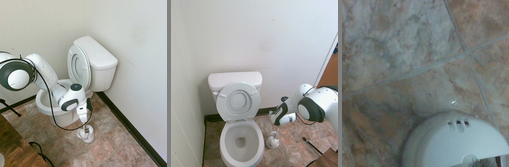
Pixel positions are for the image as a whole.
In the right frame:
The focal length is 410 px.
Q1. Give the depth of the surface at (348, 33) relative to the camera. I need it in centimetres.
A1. 58.3

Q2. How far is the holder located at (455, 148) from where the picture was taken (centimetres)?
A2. 36.5

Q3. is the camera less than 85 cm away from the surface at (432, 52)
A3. Yes.

